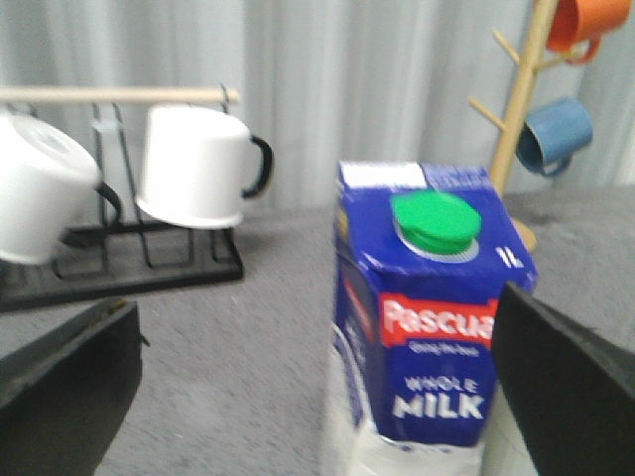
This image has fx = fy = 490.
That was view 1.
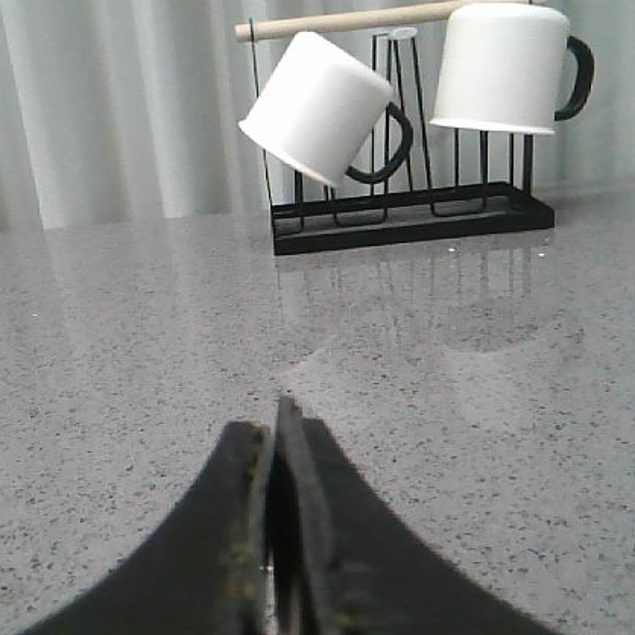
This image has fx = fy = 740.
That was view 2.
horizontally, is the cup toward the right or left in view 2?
Right.
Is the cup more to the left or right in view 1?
Left.
